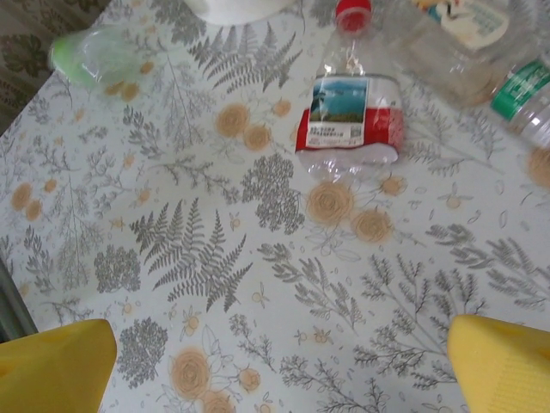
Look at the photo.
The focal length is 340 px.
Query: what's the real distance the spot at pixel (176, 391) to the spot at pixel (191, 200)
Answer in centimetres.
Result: 17.8 centimetres
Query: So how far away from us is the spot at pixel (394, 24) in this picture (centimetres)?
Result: 32.6 centimetres
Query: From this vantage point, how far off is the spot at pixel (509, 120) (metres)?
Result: 0.237 metres
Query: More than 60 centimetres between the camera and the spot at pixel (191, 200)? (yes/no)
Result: no
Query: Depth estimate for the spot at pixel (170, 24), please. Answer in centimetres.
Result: 45.4 centimetres
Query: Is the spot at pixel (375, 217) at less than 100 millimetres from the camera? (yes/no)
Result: no
